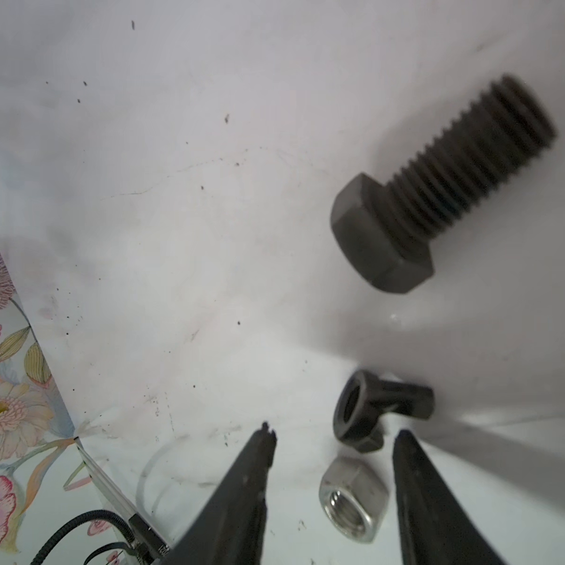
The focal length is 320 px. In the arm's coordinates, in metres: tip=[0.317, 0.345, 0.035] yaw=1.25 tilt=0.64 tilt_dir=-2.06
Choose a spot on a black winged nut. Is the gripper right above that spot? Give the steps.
Black winged nut: at (398, 406)
Spot straight below the gripper: (361, 405)
Error right in the picture ~ 0.016 m
Error up in the picture ~ 0.015 m
Picture right, in the arm's axes = (cos(yaw), sin(yaw)) = (cos(1.25), sin(1.25)) = (0.315, 0.949)
Picture up, in the arm's axes = (-sin(yaw), cos(yaw)) = (-0.949, 0.315)
Move = error right * picture right + error up * picture up = 0.016 * (0.315, 0.949) + 0.015 * (-0.949, 0.315) = (-0.009, 0.020) m
New position = tip + move = (0.317, 0.345) + (-0.009, 0.020) = (0.308, 0.365) m
Length of the move = sqrt((-0.009)**2 + 0.020**2) = 0.022 m
Lined up (within 0.02 m)? 0.022 >= 0.02, so no
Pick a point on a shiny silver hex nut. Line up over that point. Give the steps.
Shiny silver hex nut: at (353, 504)
Spot straight below the gripper: (361, 405)
Error right in the picture ~ 0.005 m (measured in the arm's xy plane; from this camera angle, the point appears left of the landing spot)
Error up in the picture ~ -0.031 m
Picture right, in the arm's axes = (cos(yaw), sin(yaw)) = (cos(1.25), sin(1.25)) = (0.315, 0.949)
Picture up, in the arm's axes = (-sin(yaw), cos(yaw)) = (-0.949, 0.315)
Move = error right * picture right + error up * picture up = 0.005 * (0.315, 0.949) + (-0.031) * (-0.949, 0.315) = (0.031, -0.005) m
New position = tip + move = (0.317, 0.345) + (0.031, -0.005) = (0.348, 0.340) m
Length of the move = sqrt(0.031**2 + (-0.005)**2) = 0.031 m
Lined up already (within 0.02 m)? 0.031 >= 0.02, so no
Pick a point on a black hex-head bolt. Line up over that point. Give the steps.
Black hex-head bolt: at (436, 196)
Spot straight below the gripper: (361, 405)
Error right in the picture ~ 0.024 m
Error up in the picture ~ 0.071 m
Picture right, in the arm's axes = (cos(yaw), sin(yaw)) = (cos(1.25), sin(1.25)) = (0.315, 0.949)
Picture up, in the arm's axes = (-sin(yaw), cos(yaw)) = (-0.949, 0.315)
Move = error right * picture right + error up * picture up = 0.024 * (0.315, 0.949) + 0.071 * (-0.949, 0.315) = (-0.060, 0.045) m
New position = tip + move = (0.317, 0.345) + (-0.060, 0.045) = (0.257, 0.390) m
Length of the move = sqrt((-0.060)**2 + 0.045**2) = 0.075 m
Lined up already (within 0.02 m)? 0.075 >= 0.02, so no
